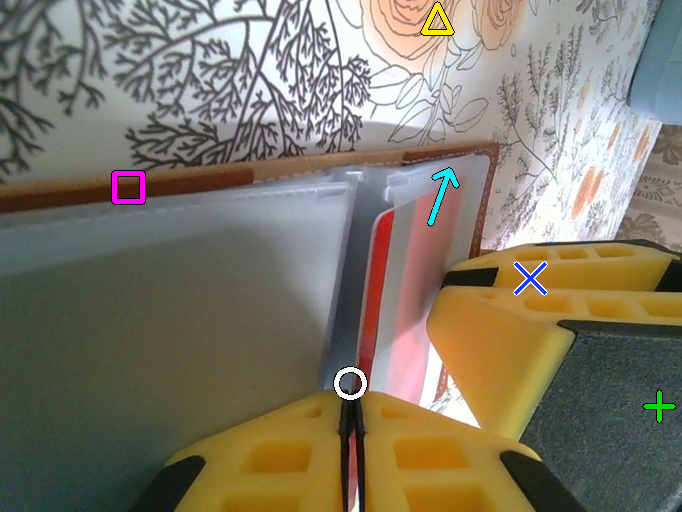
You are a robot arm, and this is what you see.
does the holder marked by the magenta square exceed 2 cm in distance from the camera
yes
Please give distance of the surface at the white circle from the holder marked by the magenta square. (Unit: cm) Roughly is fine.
6
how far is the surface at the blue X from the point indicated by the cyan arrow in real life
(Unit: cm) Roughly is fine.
4
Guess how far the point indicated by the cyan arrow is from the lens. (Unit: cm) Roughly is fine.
11
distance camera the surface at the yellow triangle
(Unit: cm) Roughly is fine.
9
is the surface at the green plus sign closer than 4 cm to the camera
no
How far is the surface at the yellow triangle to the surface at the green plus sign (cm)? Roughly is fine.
9
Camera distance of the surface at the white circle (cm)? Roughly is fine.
9
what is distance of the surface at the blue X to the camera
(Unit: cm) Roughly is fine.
13
